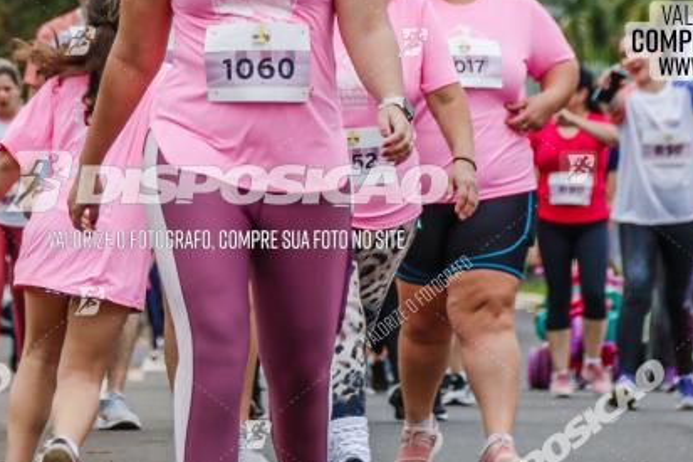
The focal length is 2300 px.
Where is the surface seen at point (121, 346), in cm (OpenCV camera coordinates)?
(-114, 59, 1160)

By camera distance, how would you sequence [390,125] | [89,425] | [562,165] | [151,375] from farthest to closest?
[151,375], [562,165], [89,425], [390,125]

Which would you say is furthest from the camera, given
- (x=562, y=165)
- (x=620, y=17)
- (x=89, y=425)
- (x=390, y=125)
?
(x=620, y=17)

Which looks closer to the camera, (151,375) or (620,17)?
(151,375)

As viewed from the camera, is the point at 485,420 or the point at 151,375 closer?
the point at 485,420

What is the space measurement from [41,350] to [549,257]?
638 centimetres

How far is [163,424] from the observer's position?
39.1 ft

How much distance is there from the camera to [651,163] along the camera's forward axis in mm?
13525

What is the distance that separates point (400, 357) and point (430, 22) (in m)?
1.60

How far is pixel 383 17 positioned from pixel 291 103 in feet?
1.15

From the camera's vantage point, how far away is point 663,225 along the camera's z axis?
1349 cm

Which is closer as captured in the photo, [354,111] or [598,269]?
[354,111]

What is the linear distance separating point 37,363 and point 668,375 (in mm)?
7770

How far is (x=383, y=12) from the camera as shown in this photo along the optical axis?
5.72 meters

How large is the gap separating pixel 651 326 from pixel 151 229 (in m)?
9.45

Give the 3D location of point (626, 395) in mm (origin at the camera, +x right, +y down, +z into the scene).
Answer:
(1590, 934, 13159)

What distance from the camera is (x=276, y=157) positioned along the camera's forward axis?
556cm

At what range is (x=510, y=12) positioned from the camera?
8.81 meters

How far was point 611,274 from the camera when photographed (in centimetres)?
1745

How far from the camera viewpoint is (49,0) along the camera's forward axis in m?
31.7

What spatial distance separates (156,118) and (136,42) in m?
0.25

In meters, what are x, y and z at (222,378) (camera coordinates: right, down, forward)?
(-0.30, 0.36, 5.57)

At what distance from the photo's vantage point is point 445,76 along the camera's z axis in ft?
24.1
